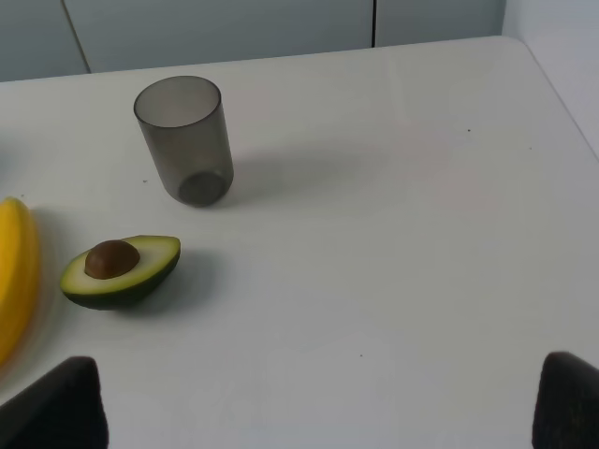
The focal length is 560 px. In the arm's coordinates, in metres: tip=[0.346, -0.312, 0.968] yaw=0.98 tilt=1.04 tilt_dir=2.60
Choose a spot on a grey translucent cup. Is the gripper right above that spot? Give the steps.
Grey translucent cup: at (184, 140)
Where the gripper would land: below the picture
Error right in the picture ~ -0.105 m
Error up in the picture ~ 0.270 m
Picture right, in the arm's axes = (cos(yaw), sin(yaw)) = (cos(0.98), sin(0.98)) = (0.557, 0.830)
Picture up, in the arm's axes = (-sin(yaw), cos(yaw)) = (-0.830, 0.557)
Move = error right * picture right + error up * picture up = -0.105 * (0.557, 0.830) + 0.270 * (-0.830, 0.557) = (-0.283, 0.063) m
Target = tip + move = (0.346, -0.312) + (-0.283, 0.063) = (0.063, -0.249) m
Distance to move = sqrt((-0.283)**2 + 0.063**2) = 0.290 m
Lined up (within 0.02 m)? 0.290 >= 0.02, so no
